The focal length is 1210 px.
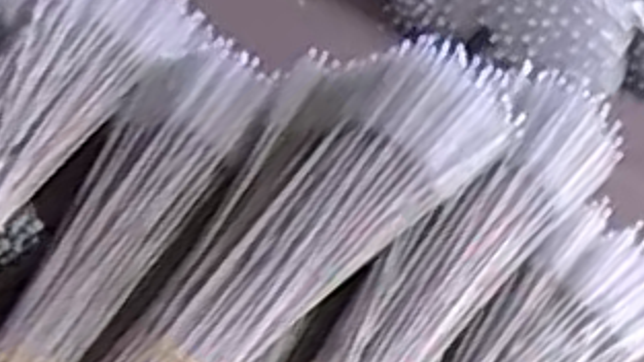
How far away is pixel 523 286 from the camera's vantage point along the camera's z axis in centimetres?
58.0

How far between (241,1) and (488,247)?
0.420 m

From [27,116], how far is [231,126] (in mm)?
98

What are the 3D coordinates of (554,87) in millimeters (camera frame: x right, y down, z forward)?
(116, -46, 598)

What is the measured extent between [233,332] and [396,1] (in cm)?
41.5

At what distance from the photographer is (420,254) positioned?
556 mm

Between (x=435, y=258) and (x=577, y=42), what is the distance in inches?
10.55

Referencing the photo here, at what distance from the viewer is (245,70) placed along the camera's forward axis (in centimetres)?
62.9

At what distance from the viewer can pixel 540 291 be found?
22.93 inches

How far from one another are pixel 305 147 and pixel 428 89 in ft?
0.218

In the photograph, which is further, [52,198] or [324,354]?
[52,198]

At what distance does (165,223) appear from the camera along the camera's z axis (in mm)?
572

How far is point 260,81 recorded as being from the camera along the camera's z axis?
62.6 cm

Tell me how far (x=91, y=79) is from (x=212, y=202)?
0.102 metres

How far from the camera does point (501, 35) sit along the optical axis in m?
0.803

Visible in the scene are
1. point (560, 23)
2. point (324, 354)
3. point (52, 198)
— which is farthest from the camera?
point (560, 23)

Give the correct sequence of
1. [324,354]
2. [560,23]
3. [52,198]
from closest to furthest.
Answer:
1. [324,354]
2. [52,198]
3. [560,23]

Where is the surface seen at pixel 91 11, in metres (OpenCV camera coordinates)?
(-0.122, -0.090, 0.643)

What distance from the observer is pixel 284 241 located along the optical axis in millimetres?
539

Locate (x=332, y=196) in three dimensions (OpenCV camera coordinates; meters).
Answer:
(0.005, 0.007, 0.545)

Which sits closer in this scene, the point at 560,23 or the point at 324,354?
the point at 324,354

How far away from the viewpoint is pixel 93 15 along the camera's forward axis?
643 millimetres
